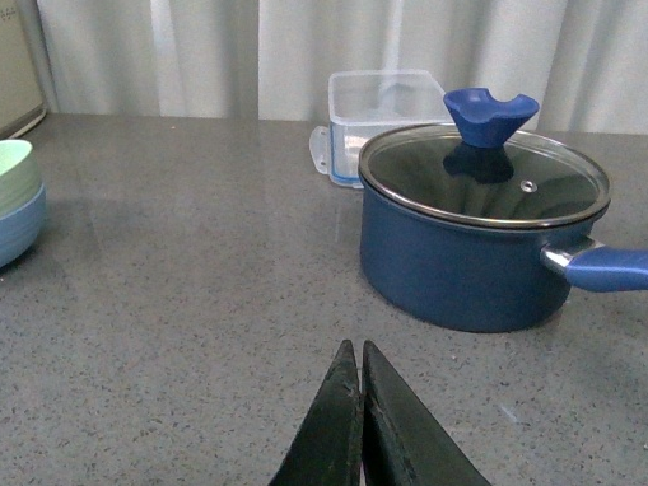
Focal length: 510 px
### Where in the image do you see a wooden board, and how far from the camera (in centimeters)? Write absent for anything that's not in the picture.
absent

### Who is nearer to the camera, the spot at pixel (632, 33) or the dark navy pot at pixel (479, 236)? Write absent for anything that's not in the picture.
the dark navy pot at pixel (479, 236)

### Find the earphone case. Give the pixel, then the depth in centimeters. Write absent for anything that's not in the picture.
absent

